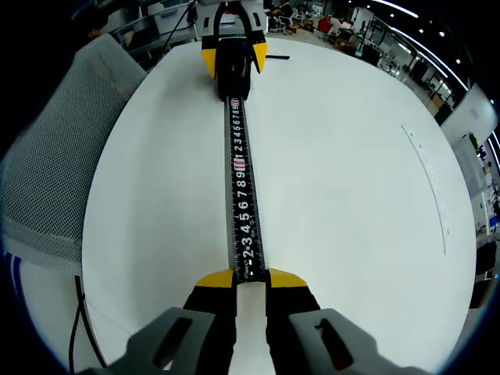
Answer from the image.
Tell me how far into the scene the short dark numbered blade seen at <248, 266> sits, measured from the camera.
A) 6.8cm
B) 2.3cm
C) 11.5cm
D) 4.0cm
C) 11.5cm
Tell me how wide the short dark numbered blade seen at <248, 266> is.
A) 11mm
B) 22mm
B) 22mm
